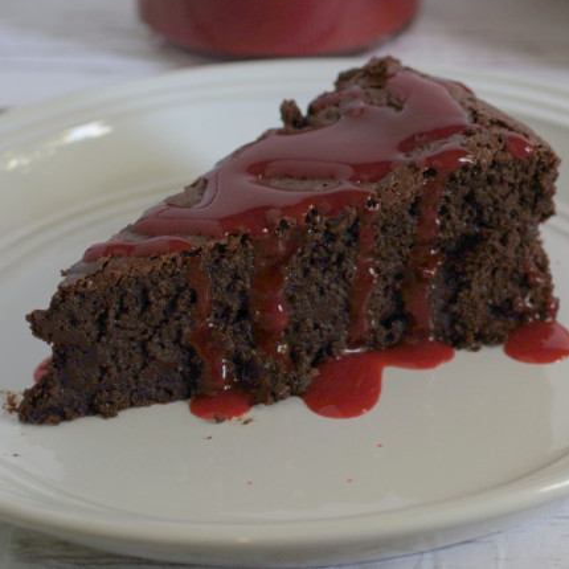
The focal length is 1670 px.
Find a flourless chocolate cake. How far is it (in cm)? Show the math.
Position in the image: (312, 252)
Edge pixels: (23, 398), (555, 156)
Span in pixels = sqrt((555 - 23)**2 + (398 - 156)**2) = 584 px
True span ~ 11.5 cm
Depth = focal length * true span / span in pixels = 1670 * 11.5 / 584 = 32.9 cm
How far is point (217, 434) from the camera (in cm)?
31.3
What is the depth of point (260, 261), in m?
0.321
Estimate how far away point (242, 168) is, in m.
0.331
